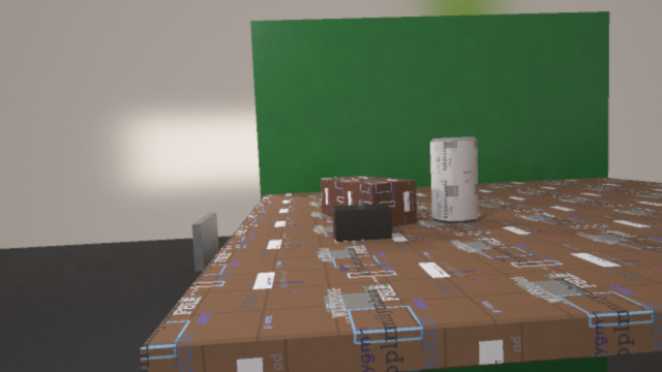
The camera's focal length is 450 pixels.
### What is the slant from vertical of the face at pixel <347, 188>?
0 degrees

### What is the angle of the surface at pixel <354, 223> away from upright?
0 degrees

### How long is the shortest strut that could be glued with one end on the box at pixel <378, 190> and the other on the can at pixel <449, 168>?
0.027 m

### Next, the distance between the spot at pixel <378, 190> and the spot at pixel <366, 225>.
0.087 m

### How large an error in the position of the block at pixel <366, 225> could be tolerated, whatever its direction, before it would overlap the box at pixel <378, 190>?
0.025 m

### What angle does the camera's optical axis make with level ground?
5 degrees

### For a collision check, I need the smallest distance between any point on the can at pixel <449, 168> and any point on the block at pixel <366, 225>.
0.098 m

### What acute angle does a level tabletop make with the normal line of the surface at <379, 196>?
0 degrees

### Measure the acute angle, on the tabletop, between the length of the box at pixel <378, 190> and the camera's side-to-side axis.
66 degrees

